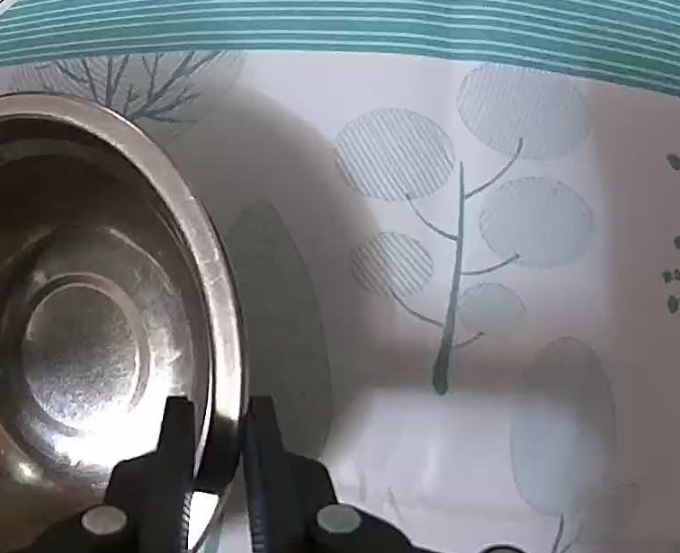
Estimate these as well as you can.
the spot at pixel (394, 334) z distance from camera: 161 millimetres
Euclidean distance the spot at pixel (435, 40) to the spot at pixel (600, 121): 59 millimetres
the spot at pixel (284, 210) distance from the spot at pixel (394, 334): 50 millimetres
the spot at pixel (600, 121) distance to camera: 158 millimetres
